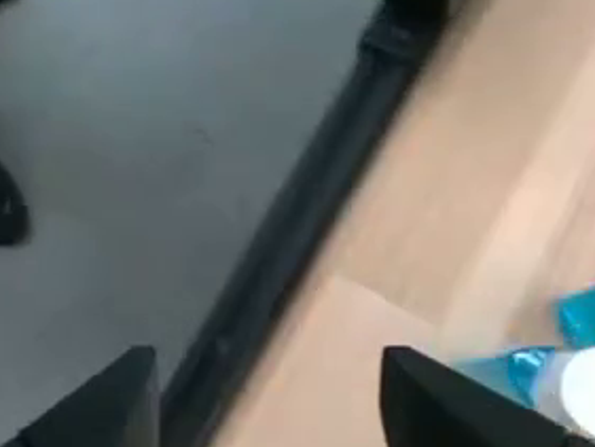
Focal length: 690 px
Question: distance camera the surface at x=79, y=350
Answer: Roughly 1.043 m.

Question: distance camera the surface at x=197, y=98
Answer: Roughly 1.136 m.

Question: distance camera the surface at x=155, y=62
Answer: Roughly 1.148 m.

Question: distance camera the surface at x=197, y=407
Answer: Roughly 0.250 m.

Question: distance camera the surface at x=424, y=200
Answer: Roughly 0.272 m.

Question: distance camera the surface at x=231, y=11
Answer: Roughly 1.171 m.

